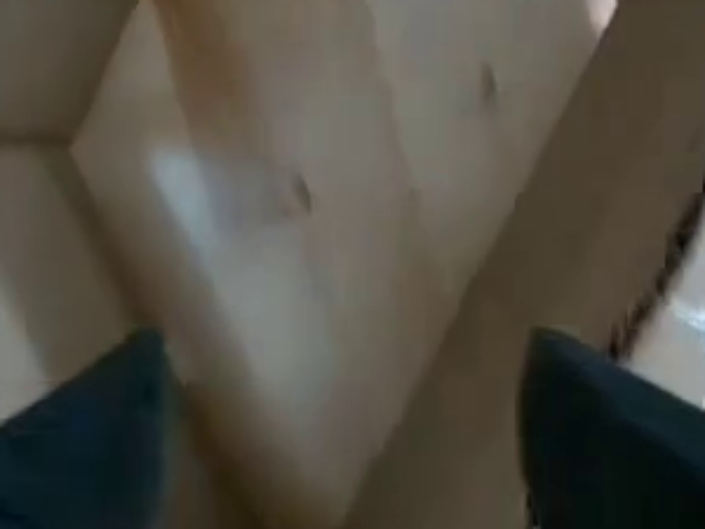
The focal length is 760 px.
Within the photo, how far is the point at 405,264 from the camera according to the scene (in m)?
0.349

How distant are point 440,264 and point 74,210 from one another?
16.5cm

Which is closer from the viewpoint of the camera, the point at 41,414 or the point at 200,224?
the point at 41,414

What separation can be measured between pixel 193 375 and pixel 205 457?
0.038 metres

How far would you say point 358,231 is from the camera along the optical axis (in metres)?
0.347

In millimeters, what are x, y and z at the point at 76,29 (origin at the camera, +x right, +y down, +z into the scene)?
(-109, -93, 287)

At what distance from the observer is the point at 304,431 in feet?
1.168

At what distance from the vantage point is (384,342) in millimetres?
352

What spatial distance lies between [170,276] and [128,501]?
0.274 metres

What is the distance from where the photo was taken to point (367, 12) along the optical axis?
1.106 ft

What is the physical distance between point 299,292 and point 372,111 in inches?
3.47

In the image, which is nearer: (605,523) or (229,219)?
(605,523)

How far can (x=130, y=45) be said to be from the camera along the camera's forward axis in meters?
0.336

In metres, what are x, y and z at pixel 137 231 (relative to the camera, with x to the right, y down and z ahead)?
(-0.100, -0.015, 0.345)

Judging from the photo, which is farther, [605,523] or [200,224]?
[200,224]

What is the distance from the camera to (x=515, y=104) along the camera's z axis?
0.343 m

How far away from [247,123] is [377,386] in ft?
0.439

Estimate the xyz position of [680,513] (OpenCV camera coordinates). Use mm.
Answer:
(29, 22, 71)

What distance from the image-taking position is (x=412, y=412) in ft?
1.107

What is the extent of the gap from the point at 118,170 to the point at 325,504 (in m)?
0.183

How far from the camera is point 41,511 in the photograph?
2.32 inches
